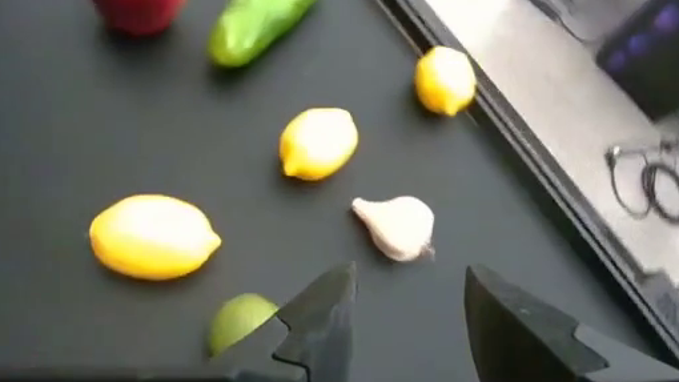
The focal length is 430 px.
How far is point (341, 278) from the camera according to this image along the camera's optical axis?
94 millimetres

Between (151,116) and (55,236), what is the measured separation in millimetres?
108

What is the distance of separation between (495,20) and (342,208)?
2043mm

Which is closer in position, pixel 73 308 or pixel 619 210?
pixel 73 308

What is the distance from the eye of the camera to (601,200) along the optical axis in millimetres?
1696

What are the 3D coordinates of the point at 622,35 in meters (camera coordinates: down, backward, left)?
(-0.766, -2.020, -1.387)

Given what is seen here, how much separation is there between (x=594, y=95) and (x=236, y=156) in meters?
2.183

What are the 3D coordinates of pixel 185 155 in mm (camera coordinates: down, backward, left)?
(-26, -332, 114)

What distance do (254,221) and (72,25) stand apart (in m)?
0.212

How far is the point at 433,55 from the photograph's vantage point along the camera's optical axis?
1.329ft

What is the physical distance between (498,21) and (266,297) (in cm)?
213.9

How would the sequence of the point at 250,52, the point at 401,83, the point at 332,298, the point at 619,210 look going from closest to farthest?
the point at 332,298, the point at 250,52, the point at 401,83, the point at 619,210

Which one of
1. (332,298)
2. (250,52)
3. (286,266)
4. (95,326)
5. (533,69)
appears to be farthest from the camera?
(533,69)

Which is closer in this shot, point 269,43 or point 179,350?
point 179,350

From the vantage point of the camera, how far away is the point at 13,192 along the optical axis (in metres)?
0.288

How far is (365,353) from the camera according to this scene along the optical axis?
302mm

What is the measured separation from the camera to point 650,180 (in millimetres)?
1845

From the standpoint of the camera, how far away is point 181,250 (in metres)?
0.261

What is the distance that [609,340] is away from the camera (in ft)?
0.212

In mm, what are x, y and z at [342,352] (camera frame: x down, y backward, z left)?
(33, -87, -1)

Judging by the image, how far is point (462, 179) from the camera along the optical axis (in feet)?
1.306

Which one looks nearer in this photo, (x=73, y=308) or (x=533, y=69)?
(x=73, y=308)

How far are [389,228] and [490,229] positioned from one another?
0.389ft
